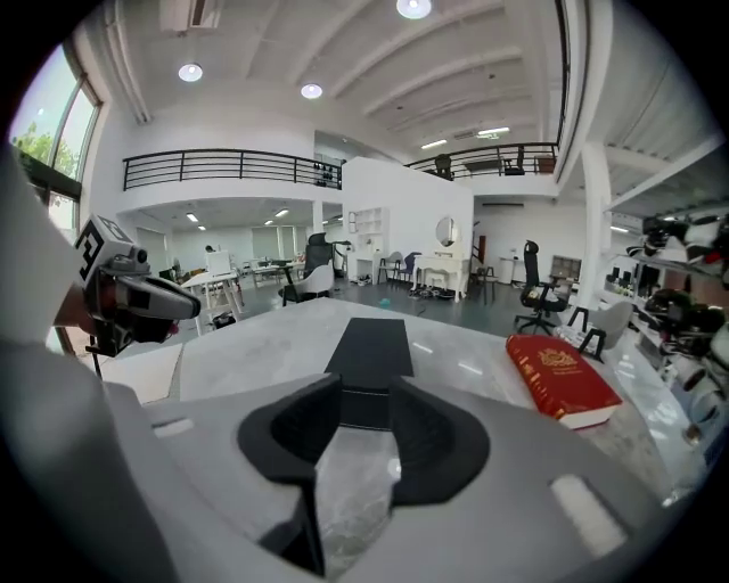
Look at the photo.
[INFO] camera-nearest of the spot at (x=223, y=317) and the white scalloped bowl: not visible
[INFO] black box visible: yes
